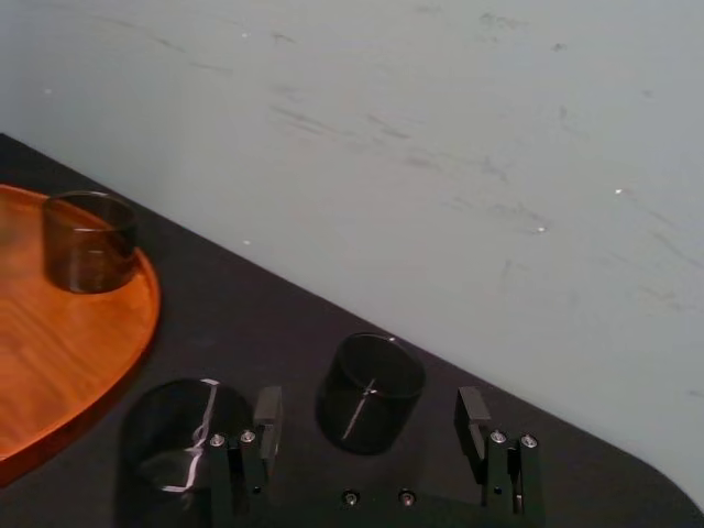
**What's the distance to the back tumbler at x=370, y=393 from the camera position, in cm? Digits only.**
28.4

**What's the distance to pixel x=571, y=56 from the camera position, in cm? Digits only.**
33.5

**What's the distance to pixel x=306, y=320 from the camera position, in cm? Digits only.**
42.7

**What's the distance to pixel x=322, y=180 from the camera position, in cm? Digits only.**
43.9

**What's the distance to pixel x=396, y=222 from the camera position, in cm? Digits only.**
43.0

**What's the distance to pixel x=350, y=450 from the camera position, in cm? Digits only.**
30.4

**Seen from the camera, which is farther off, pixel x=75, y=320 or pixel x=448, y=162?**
pixel x=448, y=162

